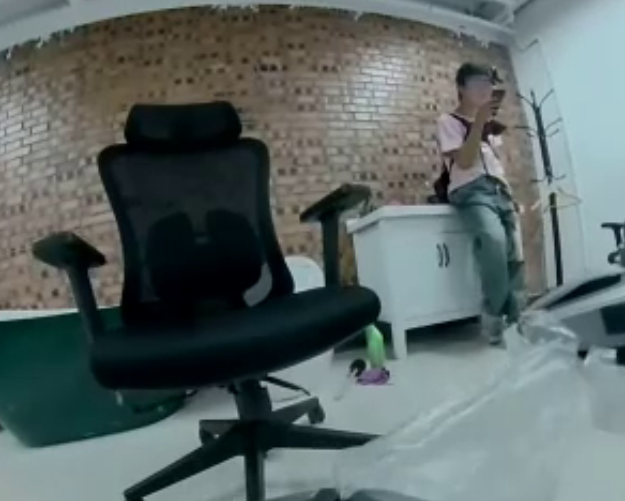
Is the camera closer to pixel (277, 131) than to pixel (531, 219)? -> yes
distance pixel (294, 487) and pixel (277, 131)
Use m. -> My estimate is 1.95 m.
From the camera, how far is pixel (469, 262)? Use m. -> The camera is 1.73 m from pixel (469, 262).
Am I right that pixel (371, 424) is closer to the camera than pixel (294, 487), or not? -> no
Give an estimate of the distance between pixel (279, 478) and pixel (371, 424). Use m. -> Looks like 0.37 m.
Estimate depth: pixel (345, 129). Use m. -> 2.19 m or so.
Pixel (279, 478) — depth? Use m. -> 0.69 m from the camera.
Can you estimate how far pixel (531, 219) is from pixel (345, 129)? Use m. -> My estimate is 1.71 m.
